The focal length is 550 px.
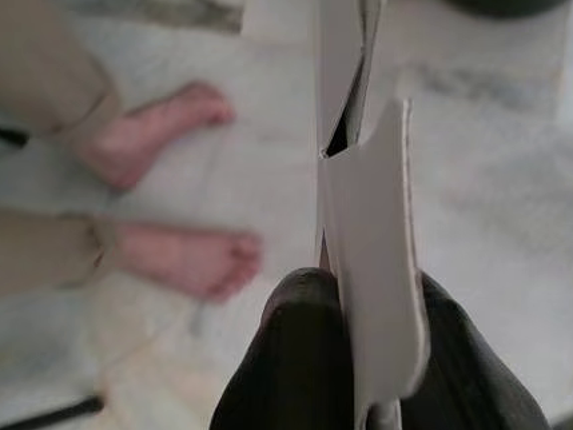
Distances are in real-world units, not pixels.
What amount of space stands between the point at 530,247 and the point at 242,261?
35.0 cm

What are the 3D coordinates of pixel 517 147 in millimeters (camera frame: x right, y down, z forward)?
(280, -82, 649)

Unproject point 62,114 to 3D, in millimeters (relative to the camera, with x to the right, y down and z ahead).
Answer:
(-235, -105, 584)

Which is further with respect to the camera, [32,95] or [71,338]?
[71,338]

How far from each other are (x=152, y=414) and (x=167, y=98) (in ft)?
1.373

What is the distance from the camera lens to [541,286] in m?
0.612

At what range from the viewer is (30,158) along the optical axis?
85.7cm

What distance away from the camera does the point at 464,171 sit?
0.658 m

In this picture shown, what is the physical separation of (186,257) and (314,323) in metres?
0.630

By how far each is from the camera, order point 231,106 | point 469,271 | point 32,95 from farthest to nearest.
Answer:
1. point 231,106
2. point 469,271
3. point 32,95

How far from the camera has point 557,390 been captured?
0.586 m

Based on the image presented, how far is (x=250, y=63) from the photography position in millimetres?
763

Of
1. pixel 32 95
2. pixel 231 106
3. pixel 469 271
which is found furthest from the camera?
pixel 231 106

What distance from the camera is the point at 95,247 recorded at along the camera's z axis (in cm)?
61.4

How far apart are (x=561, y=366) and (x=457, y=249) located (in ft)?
0.578

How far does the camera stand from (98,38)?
0.858 metres

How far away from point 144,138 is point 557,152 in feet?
1.675

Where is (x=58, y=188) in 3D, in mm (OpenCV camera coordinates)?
(-342, -38, 831)

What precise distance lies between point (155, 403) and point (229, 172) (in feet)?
1.050

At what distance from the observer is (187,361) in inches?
27.70

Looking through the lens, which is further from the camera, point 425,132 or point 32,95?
point 425,132

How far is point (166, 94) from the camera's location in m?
0.796
